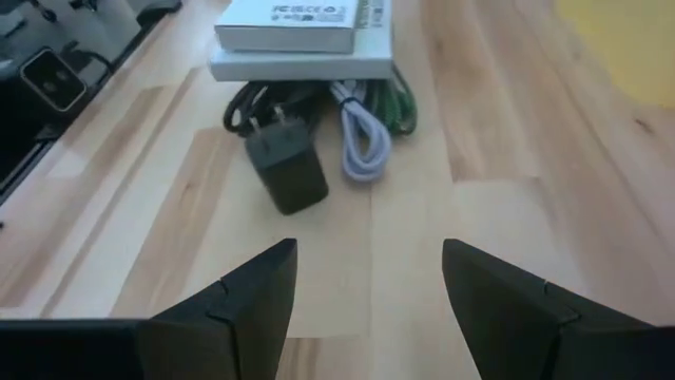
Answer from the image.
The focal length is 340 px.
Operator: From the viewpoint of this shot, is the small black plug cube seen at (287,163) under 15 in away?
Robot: yes
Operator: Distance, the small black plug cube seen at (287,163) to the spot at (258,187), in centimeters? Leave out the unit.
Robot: 5.2
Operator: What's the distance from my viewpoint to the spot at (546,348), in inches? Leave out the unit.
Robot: 2.4
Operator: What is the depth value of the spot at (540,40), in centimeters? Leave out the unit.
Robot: 24.7
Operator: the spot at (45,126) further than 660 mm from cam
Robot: no
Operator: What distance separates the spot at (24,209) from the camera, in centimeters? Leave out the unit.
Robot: 24.2
